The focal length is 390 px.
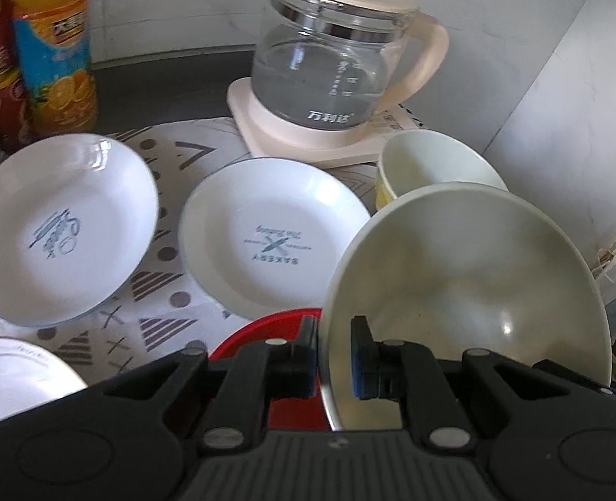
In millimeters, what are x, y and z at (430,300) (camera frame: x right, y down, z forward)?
(64, 27, 196)

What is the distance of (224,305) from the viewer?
0.289 meters

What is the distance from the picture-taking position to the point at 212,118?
41.6 cm

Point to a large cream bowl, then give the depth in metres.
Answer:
(465, 291), 0.194 metres

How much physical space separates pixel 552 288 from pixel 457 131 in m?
0.809

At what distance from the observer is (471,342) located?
0.192 meters

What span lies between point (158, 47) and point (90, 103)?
0.116 m

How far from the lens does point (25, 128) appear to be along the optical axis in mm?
330

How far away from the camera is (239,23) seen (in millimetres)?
423

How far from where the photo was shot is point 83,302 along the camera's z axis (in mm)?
276

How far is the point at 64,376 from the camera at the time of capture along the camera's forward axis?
21.8 centimetres

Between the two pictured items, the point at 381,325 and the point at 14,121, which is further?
the point at 14,121

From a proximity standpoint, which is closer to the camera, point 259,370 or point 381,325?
point 259,370

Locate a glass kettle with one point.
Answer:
(335, 67)

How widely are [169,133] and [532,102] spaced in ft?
2.929

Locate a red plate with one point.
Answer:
(257, 334)

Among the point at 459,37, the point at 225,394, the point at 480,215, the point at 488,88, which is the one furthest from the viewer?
the point at 488,88

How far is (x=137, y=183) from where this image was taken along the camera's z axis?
320 millimetres

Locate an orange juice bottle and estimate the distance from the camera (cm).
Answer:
(52, 21), 23.8 cm

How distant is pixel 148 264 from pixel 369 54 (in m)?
0.266

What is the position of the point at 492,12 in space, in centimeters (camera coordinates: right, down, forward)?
(33.3, -43.7, 55.5)
